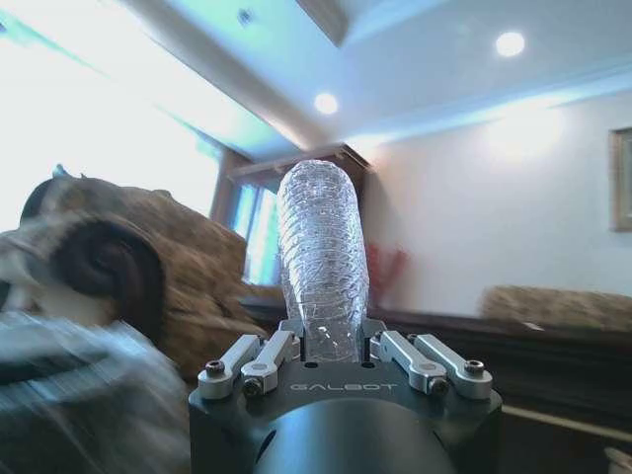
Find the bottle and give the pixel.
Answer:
(319, 259)

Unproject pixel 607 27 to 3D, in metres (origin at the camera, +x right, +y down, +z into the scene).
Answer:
(1.790, -1.290, 2.319)

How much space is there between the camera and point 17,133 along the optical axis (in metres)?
2.988

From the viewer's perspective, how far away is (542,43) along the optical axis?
2516 millimetres

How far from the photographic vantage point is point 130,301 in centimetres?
104.3

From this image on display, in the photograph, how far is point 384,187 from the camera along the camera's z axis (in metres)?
3.451

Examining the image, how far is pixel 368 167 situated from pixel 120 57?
2.292 metres

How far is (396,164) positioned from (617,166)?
1.587 meters

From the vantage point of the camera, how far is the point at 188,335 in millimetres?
1132

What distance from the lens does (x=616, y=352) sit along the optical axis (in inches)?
16.43

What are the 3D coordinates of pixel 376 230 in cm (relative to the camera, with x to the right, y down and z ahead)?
(56.5, -8.4, 335.6)

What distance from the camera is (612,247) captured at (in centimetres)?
225.5

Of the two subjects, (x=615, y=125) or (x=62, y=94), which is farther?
(x=62, y=94)

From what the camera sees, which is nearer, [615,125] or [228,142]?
[615,125]

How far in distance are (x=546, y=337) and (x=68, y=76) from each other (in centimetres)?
393.3

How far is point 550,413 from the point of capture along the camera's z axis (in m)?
0.459

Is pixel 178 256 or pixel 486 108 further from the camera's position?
pixel 486 108

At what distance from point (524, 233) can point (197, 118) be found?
10.115 ft
